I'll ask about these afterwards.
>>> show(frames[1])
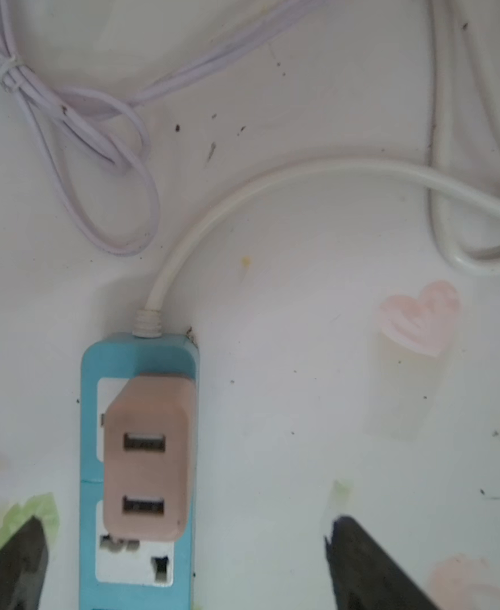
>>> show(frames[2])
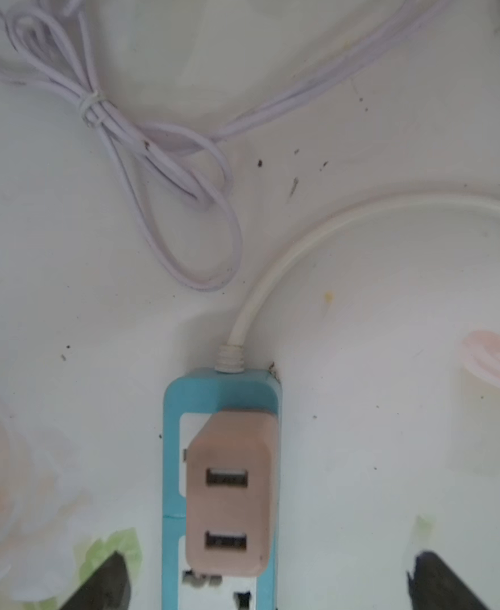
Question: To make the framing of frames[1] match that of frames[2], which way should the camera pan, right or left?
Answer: left

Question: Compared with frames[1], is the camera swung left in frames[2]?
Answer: yes

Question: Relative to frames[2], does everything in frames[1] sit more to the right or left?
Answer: left

